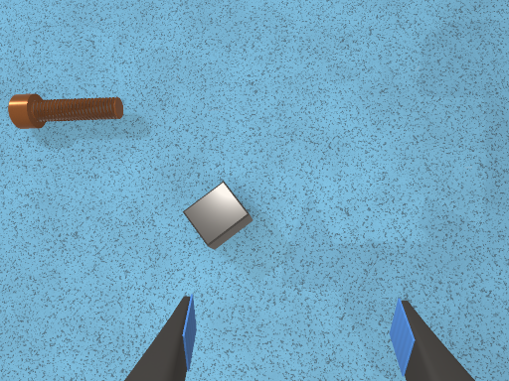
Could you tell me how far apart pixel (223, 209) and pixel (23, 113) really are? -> 19.9 cm
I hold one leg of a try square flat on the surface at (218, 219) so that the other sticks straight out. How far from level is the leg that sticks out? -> 90°
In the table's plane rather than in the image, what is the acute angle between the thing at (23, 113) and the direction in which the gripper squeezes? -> 1°
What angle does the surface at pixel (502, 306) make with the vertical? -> 90°
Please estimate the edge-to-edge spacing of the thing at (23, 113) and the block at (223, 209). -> 11.0 cm
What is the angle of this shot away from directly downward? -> 14°
